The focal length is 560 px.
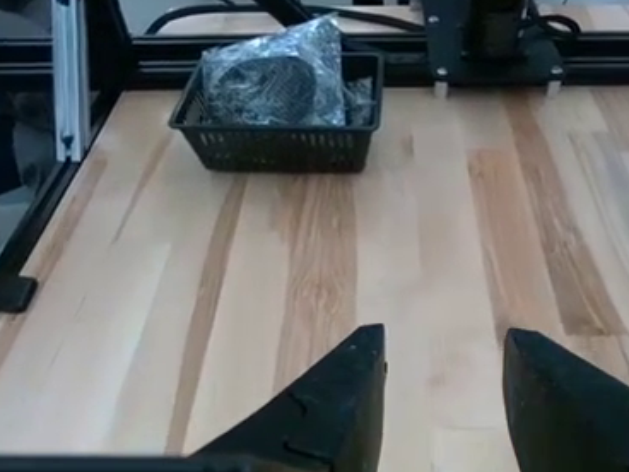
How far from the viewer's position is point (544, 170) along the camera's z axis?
17.03 inches

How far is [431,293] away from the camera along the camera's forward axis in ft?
1.178

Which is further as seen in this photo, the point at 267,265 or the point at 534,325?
the point at 267,265

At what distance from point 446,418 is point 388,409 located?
0.107ft

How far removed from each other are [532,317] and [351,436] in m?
0.303

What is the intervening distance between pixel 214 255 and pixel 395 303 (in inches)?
5.26

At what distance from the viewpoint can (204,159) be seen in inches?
17.83

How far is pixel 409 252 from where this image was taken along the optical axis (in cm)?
38.5

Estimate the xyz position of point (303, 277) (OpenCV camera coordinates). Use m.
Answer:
(-0.006, 0.028, 0.379)

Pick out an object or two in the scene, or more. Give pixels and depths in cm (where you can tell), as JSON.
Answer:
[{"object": "clear bag", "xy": [281, 74]}, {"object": "black tray", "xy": [272, 149], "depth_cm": 43.5}]

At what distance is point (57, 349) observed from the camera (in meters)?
0.360

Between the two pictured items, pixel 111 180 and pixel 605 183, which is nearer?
pixel 605 183

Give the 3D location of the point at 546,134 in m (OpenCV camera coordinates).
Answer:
(0.203, -0.089, 0.465)

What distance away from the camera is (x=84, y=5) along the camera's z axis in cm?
50.4

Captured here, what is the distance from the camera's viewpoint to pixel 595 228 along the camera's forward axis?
38.2 centimetres

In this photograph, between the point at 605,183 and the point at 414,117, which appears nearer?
the point at 605,183

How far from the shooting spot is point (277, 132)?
0.419 meters

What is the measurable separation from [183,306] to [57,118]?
0.232 m
